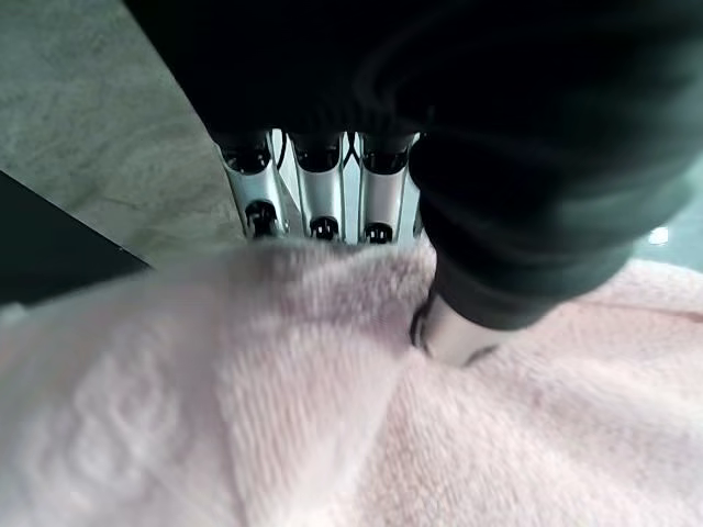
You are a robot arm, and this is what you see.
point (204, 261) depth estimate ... 12.2 cm
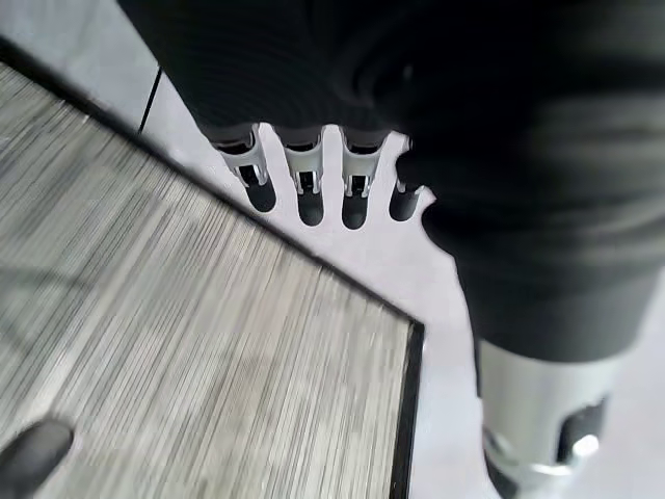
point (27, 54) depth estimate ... 48.2 cm
